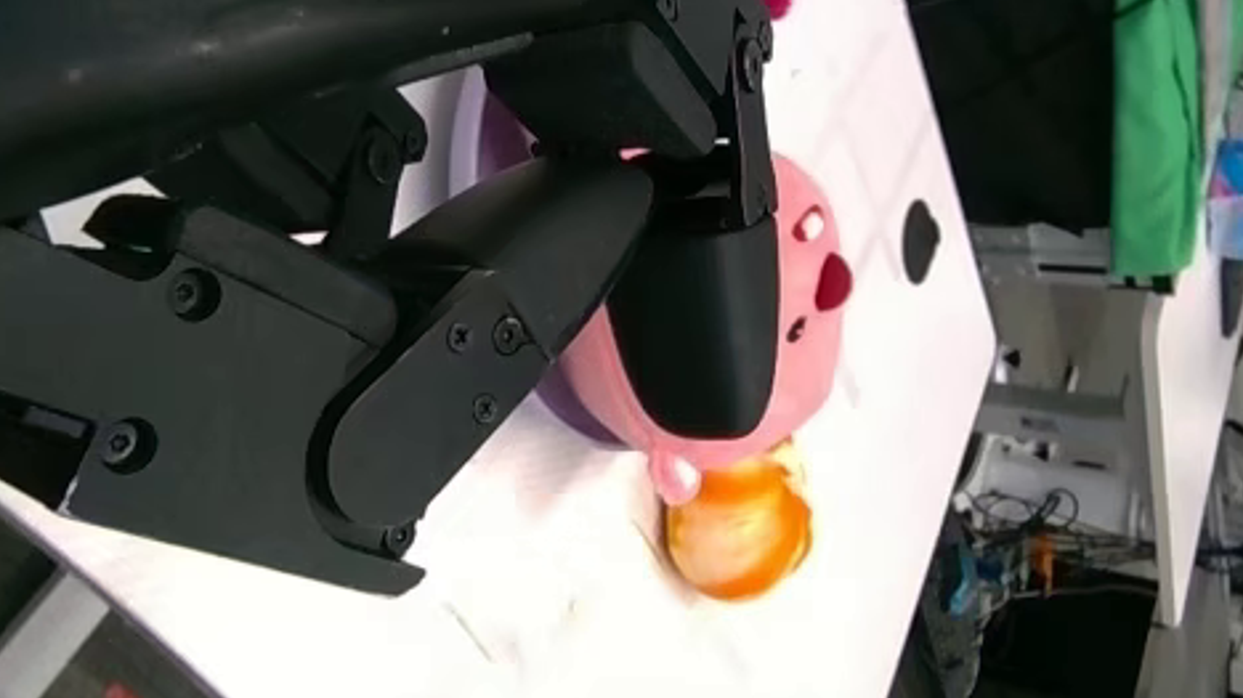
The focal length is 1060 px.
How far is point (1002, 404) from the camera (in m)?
1.588
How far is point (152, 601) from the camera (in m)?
0.290
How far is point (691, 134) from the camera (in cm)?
13.8
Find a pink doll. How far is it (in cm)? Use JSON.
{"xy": [814, 311], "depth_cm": 37.3}
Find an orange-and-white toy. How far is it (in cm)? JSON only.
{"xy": [734, 534], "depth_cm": 48.9}
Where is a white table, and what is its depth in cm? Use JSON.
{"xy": [551, 683], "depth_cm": 44.0}
